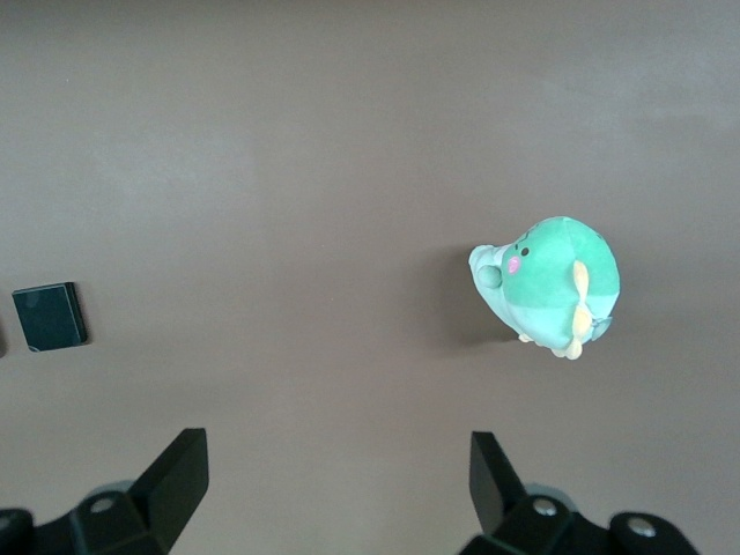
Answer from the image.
Compute the depth of the surface at (682,444) in camera coordinates. 23.6 inches
Determine the additional camera distance of the surface at (228,184) over the surface at (495,448). 16.9 inches
The surface at (626,165) vs the surface at (342,504), which is nearer the lens? the surface at (626,165)
Can you tell how far the surface at (103,29) is from the camera? 21.0 inches
Estimate the camera's range to the surface at (125,168). 22.1 inches
What is the true 3D distance from the surface at (495,448) to the surface at (342,504)? 22.5 inches
What distance is there between the surface at (682,444) and the surface at (228,184)? 27.3 inches
